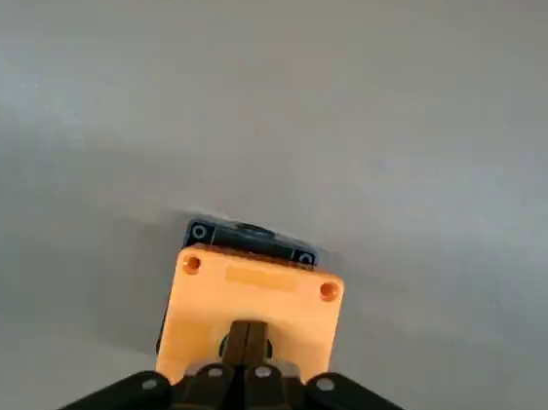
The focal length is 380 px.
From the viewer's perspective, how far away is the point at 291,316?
15.2cm

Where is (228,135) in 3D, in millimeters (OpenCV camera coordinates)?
(-26, -40, 219)

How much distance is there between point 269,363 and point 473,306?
174 millimetres

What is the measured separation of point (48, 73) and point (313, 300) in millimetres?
192

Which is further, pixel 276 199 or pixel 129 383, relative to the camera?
pixel 276 199

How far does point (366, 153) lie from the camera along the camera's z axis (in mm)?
224

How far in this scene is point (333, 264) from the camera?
22.5 centimetres

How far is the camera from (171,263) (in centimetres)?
22.0

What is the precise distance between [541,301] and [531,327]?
0.018 metres

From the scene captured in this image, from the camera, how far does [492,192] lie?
22.9cm

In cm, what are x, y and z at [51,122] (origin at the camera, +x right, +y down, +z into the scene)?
(-12.6, -4.7, 21.4)

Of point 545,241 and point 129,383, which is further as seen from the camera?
point 545,241

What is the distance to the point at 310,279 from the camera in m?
0.154

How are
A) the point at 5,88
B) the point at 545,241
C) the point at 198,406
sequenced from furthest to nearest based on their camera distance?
the point at 545,241 → the point at 5,88 → the point at 198,406

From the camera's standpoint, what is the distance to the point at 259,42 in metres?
0.218

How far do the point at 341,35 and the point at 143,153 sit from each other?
0.132 metres

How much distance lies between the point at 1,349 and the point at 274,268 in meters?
0.183

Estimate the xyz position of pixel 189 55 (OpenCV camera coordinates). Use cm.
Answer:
(-4.8, -8.5, 21.6)

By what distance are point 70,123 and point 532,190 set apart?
0.276 metres

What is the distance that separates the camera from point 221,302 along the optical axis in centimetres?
15.0

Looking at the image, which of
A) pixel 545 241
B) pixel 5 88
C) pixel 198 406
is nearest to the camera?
pixel 198 406

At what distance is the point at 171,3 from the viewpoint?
8.46 inches
